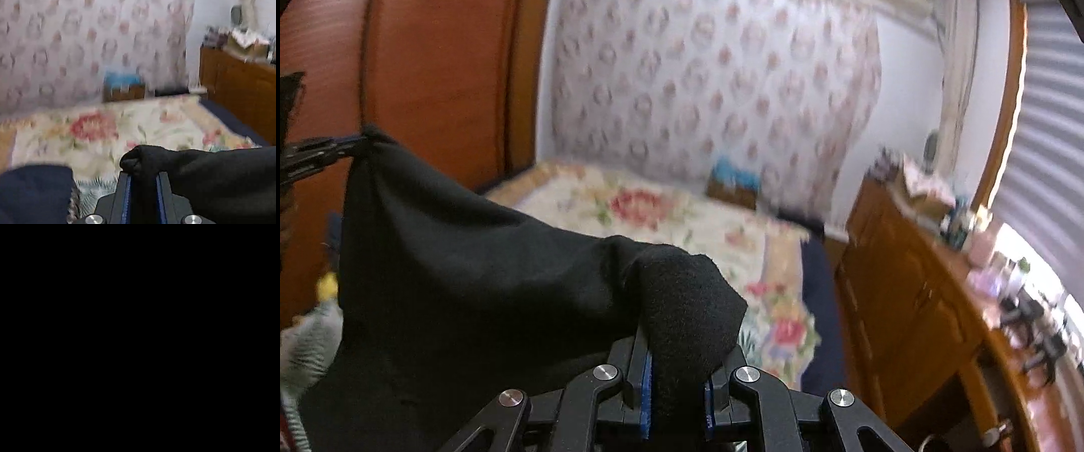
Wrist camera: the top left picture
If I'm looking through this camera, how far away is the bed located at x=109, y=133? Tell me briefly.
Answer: The bed located at x=109, y=133 sits 108.9 centimeters from the camera.
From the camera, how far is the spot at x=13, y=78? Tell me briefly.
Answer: The spot at x=13, y=78 sits 168.7 centimeters from the camera.
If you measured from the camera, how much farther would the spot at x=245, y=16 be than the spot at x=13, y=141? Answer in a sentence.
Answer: The depth of the spot at x=245, y=16 exceeds that of the spot at x=13, y=141 by 81.7 centimeters.
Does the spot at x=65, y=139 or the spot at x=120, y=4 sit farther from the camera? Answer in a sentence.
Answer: Of the spot at x=65, y=139 and the spot at x=120, y=4, the one farther from the camera is the spot at x=120, y=4.
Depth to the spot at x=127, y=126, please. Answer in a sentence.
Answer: Judging by eye, the spot at x=127, y=126 is 115.6 centimeters from the camera.
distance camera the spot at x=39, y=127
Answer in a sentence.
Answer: The range from the camera to the spot at x=39, y=127 is 113.4 centimeters.
